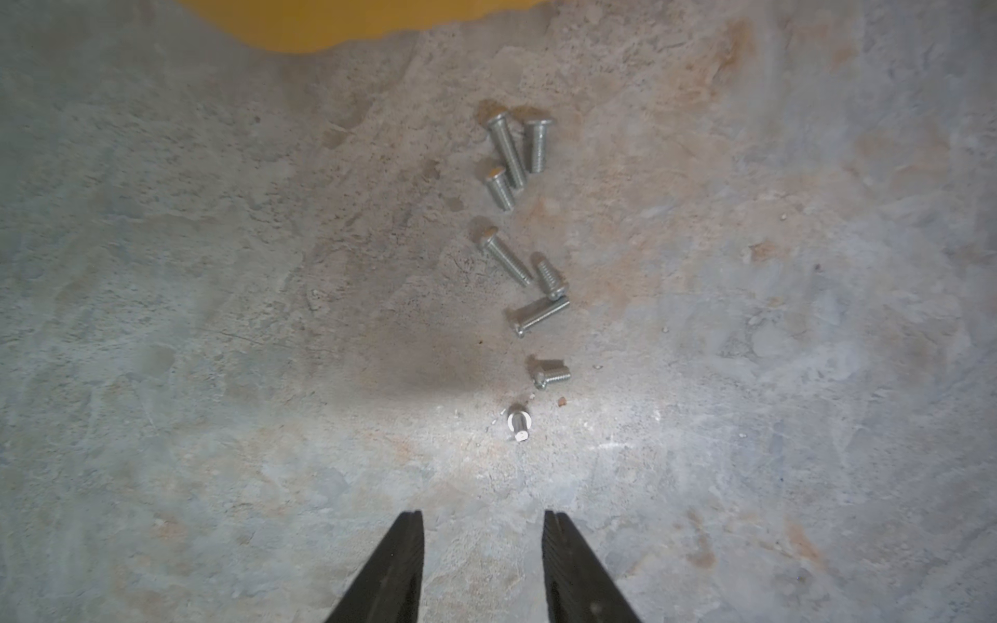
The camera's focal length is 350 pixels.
Would the yellow storage box at pixel (323, 22) remain out ahead of the end effector after it moves 2.2 inches forward? Yes or no? Answer: Yes
Point the gripper at the yellow storage box at pixel (323, 22): going by the camera picture, up or down? Answer: Up
Relative to the gripper, how far over to the left or right is the yellow storage box at pixel (323, 22)? Answer: Left: 2.0 inches
